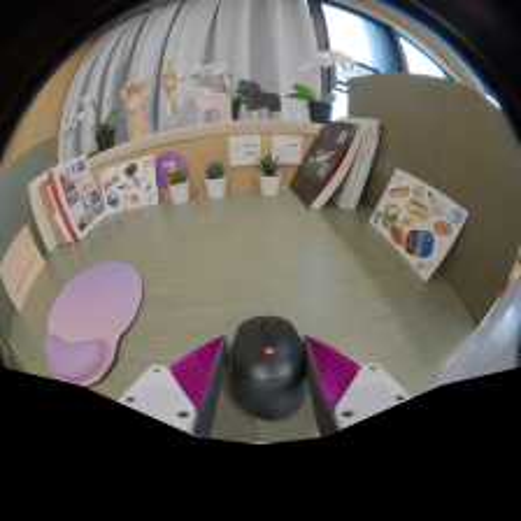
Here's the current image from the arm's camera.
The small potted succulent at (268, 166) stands 10.3 cm high.
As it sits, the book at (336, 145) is 20.1 cm tall.
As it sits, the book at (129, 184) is 13.2 cm tall.
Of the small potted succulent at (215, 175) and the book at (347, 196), the book is taller.
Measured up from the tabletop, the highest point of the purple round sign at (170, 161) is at 13.8 cm.
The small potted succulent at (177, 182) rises 8.8 cm from the tabletop.
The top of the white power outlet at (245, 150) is 16.0 cm above the tabletop.
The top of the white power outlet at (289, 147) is 16.0 cm above the tabletop.
